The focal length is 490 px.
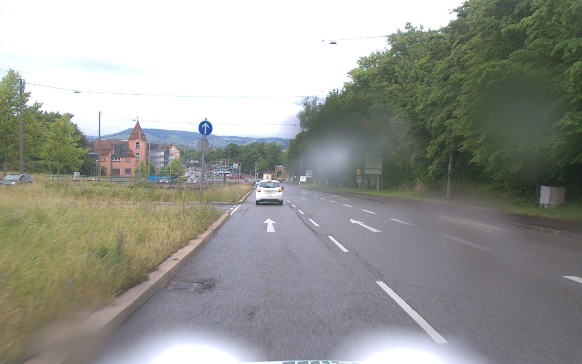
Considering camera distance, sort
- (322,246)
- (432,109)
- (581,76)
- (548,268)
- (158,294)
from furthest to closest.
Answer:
(432,109)
(581,76)
(322,246)
(548,268)
(158,294)

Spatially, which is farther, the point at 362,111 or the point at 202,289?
the point at 362,111

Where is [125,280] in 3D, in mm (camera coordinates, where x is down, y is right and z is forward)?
(1170, -2070, 5929)

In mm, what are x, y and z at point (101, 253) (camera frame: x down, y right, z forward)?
(917, -2511, 6310)

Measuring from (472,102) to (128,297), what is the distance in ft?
66.1

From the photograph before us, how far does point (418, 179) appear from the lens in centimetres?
5053

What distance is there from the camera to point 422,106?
108 feet

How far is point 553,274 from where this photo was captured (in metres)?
8.08

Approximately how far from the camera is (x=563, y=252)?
415 inches

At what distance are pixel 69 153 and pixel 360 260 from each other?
7522 cm

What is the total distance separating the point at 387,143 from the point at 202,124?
35.5 metres

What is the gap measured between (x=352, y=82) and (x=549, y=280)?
55.1 m

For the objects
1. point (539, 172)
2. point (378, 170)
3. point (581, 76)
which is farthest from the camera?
point (378, 170)

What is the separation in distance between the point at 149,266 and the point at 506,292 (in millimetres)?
4972

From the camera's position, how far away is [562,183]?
25086mm

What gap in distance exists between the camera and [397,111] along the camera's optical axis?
43.5 metres

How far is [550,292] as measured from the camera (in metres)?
6.85

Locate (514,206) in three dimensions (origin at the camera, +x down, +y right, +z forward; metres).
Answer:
(1.22, 10.31, 23.08)

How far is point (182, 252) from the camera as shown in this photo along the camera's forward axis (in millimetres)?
9543

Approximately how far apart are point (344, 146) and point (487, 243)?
193 ft

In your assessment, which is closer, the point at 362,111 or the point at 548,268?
the point at 548,268

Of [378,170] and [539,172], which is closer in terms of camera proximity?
[539,172]

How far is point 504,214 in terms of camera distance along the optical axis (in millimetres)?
19900
